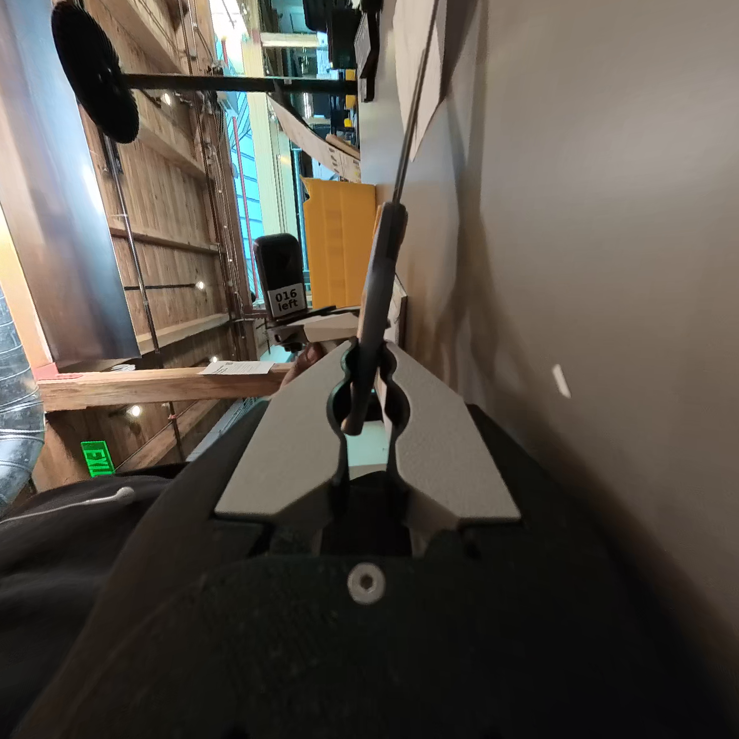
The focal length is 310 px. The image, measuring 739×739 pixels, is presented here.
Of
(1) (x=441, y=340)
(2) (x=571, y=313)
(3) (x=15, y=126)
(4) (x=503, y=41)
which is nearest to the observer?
(2) (x=571, y=313)

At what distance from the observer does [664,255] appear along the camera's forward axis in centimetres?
5.7

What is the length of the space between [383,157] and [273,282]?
0.204 metres

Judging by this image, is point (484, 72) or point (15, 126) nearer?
point (484, 72)

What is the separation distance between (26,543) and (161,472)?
4.72 inches

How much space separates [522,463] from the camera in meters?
0.075

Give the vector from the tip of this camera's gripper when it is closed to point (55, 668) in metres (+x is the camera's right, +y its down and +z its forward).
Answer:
(-0.195, 0.201, 0.040)

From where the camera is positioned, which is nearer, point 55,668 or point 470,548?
point 470,548

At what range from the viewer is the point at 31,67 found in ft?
5.322

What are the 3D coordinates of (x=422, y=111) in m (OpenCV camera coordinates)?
(0.034, -0.166, 0.200)

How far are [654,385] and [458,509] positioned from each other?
0.149 feet

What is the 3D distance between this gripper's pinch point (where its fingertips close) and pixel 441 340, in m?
0.058

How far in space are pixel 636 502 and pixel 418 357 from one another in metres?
0.188

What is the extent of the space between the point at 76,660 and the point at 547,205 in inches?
5.34

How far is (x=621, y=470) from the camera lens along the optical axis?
0.068 m

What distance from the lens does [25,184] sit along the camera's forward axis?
174.5 centimetres

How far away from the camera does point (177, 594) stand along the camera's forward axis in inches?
2.03

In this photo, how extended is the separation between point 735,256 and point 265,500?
0.092m

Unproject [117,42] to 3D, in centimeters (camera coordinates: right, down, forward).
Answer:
(-294.8, -383.7, 363.4)

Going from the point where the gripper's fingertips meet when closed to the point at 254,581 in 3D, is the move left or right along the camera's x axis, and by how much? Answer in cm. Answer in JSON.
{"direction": "left", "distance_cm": 1.9}

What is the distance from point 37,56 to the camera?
1.616 meters

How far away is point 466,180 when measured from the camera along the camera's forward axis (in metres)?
0.140

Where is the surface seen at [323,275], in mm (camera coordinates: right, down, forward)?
(-70, -141, 465)

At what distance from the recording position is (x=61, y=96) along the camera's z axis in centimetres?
167.3

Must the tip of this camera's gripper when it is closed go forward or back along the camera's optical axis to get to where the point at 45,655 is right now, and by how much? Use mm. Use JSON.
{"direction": "forward", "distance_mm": 44}

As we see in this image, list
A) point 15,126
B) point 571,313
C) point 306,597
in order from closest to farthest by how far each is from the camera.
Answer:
point 306,597, point 571,313, point 15,126

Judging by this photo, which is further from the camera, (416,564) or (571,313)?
(571,313)
